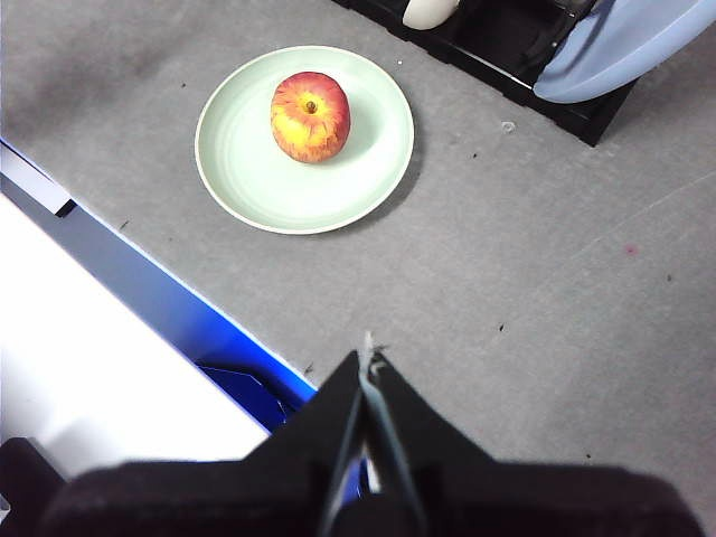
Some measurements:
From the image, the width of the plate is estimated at 20 centimeters.
